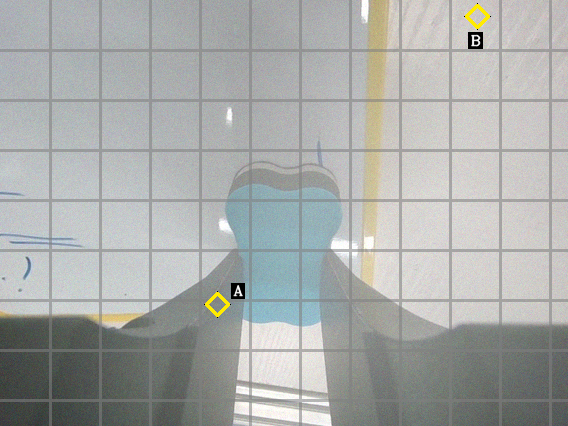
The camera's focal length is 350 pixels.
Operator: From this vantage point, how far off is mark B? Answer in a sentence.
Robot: Mark B appears at a camera distance of 101 millimetres.
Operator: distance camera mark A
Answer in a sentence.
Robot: Looking through the camera, mark A is about 88 millimetres away.
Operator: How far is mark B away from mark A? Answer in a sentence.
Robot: The actual distance between mark B and mark A is close to 111 millimetres.
